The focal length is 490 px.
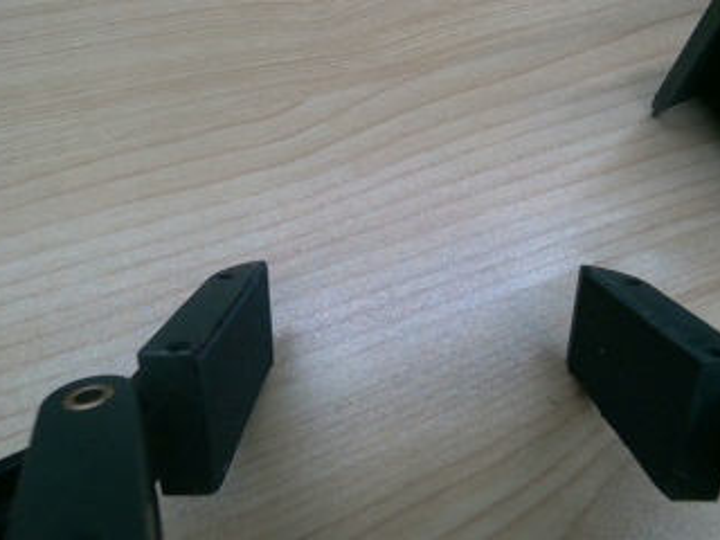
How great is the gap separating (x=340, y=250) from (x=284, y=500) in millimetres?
57

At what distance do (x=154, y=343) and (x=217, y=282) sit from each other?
0.067 ft

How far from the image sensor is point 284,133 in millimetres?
140

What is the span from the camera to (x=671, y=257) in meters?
0.12

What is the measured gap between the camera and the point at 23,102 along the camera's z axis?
0.482 ft

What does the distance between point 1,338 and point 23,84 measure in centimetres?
8.5

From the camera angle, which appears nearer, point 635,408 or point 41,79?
point 635,408

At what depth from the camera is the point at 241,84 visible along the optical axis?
0.494 feet

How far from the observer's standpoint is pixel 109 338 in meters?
0.11

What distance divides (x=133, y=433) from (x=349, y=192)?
8.5 cm

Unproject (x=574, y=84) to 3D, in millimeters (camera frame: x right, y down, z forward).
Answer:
(67, -58, 149)

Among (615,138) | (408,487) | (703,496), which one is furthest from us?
(615,138)

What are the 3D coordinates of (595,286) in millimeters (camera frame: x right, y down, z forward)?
(40, 3, 81)

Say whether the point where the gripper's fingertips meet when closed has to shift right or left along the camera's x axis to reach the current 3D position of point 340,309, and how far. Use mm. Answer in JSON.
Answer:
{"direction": "left", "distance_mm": 18}

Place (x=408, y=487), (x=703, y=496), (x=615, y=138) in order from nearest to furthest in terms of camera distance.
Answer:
(x=703, y=496) < (x=408, y=487) < (x=615, y=138)

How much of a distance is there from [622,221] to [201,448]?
0.368 feet

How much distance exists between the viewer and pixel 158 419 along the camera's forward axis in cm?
6.8

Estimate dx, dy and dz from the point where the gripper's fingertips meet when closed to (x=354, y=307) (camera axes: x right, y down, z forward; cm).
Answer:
(-1.5, 0.1, 0.1)

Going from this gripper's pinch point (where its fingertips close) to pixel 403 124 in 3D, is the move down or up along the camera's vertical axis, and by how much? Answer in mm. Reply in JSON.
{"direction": "up", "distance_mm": 50}

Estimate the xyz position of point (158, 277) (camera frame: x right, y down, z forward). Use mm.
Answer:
(-48, 2, 118)

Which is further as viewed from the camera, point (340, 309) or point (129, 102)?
point (129, 102)

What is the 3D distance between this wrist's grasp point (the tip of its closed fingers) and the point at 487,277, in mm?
19

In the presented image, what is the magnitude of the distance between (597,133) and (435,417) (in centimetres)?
9.6

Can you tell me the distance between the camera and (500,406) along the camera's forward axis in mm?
102

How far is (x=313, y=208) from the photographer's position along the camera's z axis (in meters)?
0.13

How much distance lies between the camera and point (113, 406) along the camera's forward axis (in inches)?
2.48
